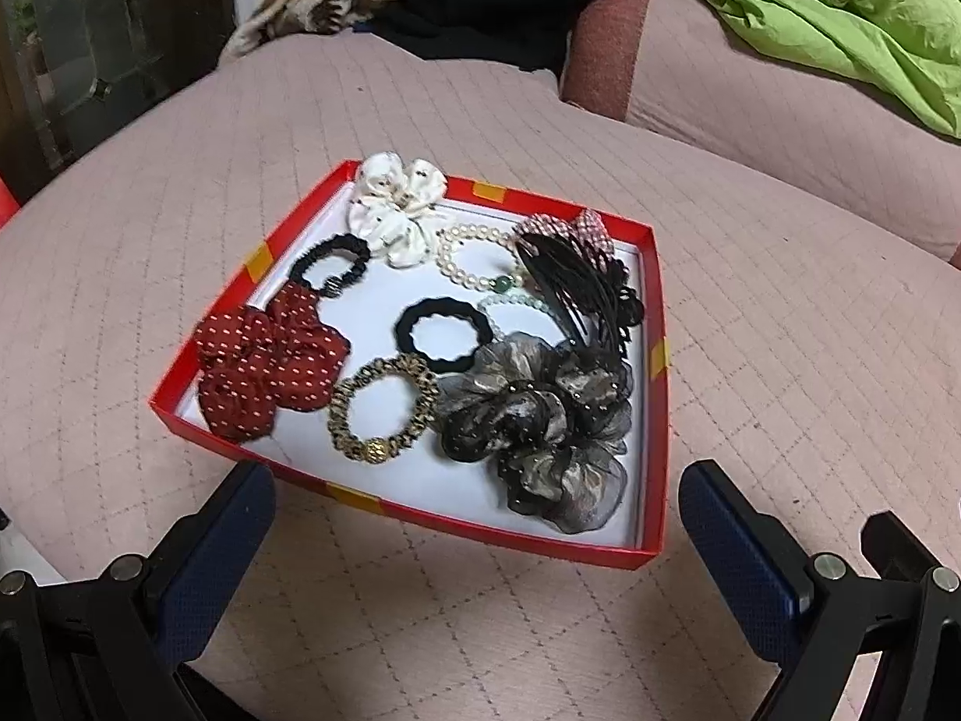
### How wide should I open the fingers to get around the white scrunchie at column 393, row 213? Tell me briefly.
2.9 inches or so.

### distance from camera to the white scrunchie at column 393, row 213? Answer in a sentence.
The depth is 12.6 inches.

